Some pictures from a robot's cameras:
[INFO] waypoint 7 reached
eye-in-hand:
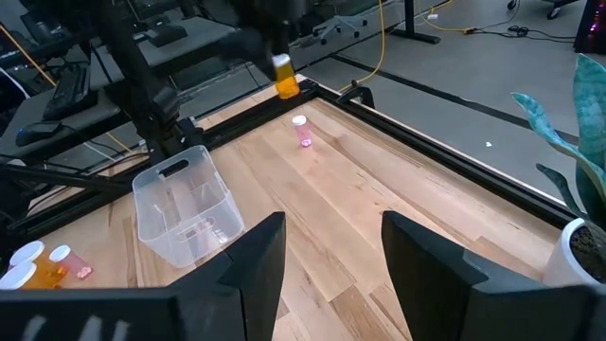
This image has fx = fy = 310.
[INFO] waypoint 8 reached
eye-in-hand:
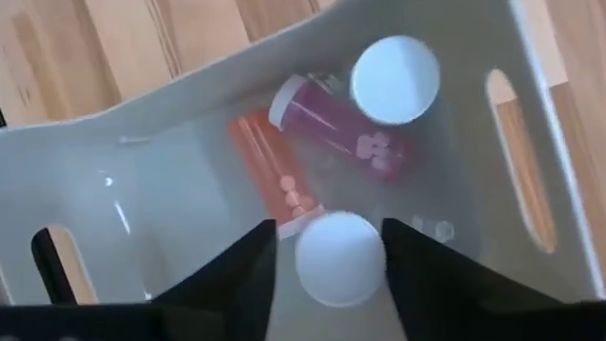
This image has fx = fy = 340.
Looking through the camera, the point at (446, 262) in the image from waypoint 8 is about 7.3 centimeters away.
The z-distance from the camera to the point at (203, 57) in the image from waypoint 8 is 19.2 centimeters.
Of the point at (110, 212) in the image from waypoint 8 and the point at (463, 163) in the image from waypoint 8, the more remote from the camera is the point at (110, 212) in the image from waypoint 8.
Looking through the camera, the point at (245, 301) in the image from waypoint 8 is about 6.6 centimeters away.
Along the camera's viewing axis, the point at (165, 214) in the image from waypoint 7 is 56.8 centimeters out.
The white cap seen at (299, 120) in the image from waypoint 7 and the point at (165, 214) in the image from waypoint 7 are 30.9 centimeters apart.
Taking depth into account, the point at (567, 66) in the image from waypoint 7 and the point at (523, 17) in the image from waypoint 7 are 111.6 centimeters apart.
